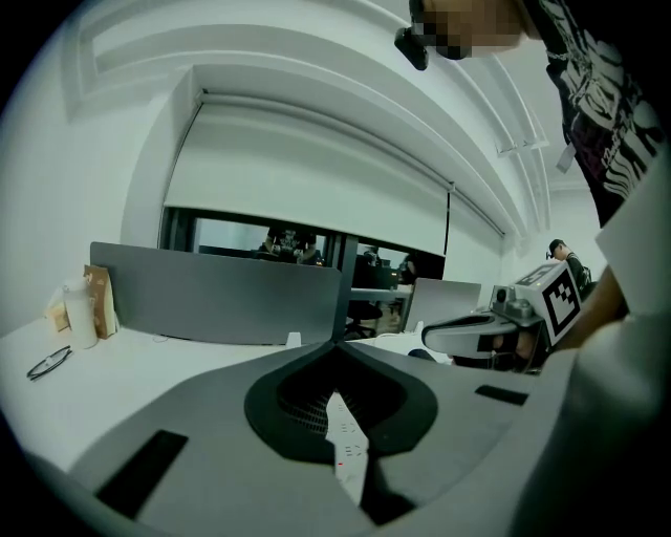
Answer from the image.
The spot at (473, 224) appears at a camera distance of 48.9 inches.
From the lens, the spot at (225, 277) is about 13.5 inches away.
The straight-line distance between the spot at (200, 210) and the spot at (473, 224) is 81.3 inches.
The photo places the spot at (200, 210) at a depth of 20.8 inches.
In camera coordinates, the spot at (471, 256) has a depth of 50.0 inches.
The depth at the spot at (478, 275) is 54.6 inches.
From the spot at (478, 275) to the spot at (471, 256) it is 13.0 inches.
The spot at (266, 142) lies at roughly 22.5 inches from the camera.
